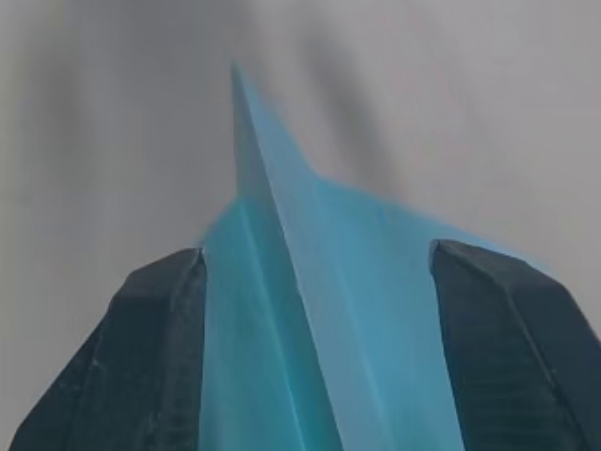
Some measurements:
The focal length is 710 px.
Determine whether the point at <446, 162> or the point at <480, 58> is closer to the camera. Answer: The nearer one is the point at <446, 162>.
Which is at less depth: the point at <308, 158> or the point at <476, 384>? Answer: It's the point at <476, 384>.
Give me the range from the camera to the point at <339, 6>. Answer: It's about 24 cm away.
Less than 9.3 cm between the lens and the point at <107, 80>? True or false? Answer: false
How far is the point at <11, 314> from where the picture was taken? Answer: Its depth is about 14 cm.
